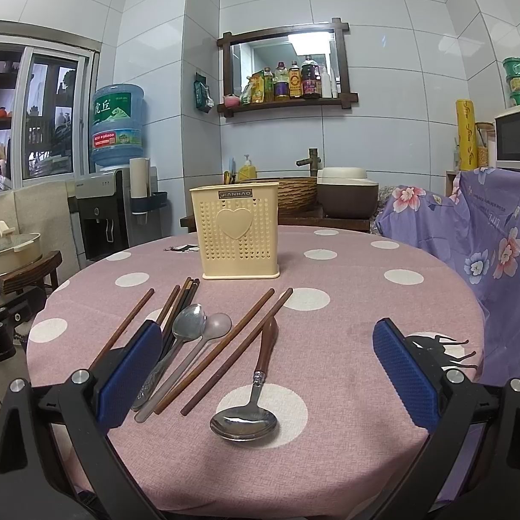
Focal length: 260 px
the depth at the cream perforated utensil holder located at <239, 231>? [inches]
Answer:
16.3 in.
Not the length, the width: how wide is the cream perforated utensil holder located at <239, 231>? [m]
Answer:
0.130 m.
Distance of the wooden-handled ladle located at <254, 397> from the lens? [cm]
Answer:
18.9 cm.
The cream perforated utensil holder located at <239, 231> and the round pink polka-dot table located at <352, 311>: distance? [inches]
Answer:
8.3 in.
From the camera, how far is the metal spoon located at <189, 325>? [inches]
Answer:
11.1 in.
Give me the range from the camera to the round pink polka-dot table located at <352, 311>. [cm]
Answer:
31.5 cm.
